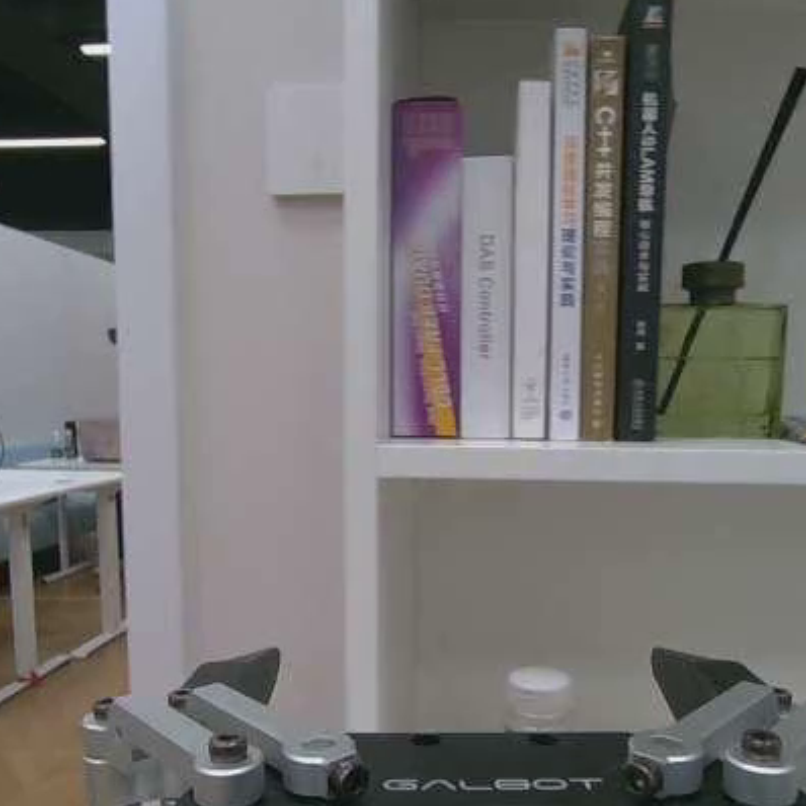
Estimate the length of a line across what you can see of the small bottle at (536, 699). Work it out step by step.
Real size ≈ 3.8 cm
Edges: (507, 699), (572, 699)
Size in the image = 572 − 507 = 65 px
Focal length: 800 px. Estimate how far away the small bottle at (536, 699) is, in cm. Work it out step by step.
Distance = focal length × real size ÷ size in the image = 800 × 3.8 ÷ 65 = 46.8 cm
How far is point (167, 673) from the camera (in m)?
0.708
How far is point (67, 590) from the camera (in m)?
4.016
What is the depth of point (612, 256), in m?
0.465
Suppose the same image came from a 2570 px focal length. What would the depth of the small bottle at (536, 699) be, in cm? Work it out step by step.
Distance = focal length × real size ÷ size in the image = 2570 × 3.8 ÷ 65 = 150.2 cm
